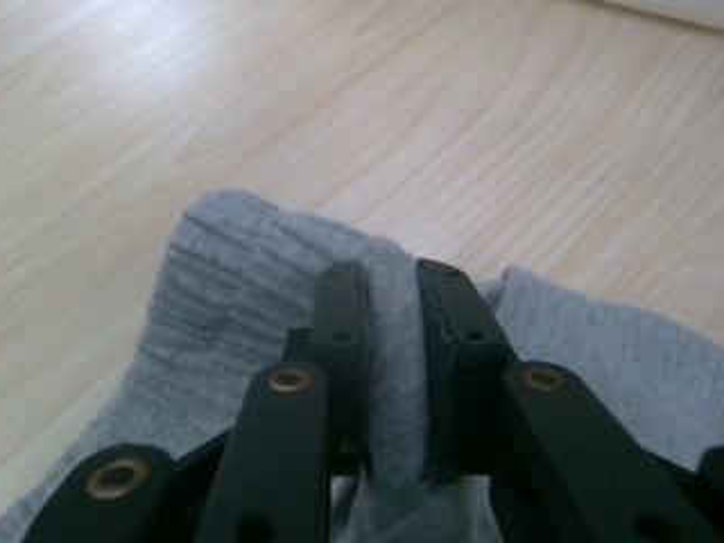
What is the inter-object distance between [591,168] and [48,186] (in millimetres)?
216

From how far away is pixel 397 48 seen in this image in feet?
0.733

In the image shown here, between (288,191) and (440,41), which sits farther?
(440,41)

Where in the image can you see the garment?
(225, 295)

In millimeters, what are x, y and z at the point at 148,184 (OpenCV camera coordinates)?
(-84, -34, 188)

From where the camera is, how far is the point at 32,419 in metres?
0.152

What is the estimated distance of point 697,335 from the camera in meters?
0.160

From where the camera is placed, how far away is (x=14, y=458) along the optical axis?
0.483 ft

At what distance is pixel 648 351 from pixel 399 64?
15.2 centimetres

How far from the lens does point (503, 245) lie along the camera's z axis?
187 millimetres

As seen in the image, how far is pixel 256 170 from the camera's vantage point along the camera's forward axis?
7.61 inches

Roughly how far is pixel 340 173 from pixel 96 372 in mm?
114

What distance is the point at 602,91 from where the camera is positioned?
220 millimetres

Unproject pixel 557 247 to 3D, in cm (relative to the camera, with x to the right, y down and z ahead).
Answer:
(7.4, -0.9, 18.8)

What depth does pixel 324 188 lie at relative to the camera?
7.56 inches

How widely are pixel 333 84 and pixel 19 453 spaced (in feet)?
0.589

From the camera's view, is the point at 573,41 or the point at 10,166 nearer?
the point at 10,166
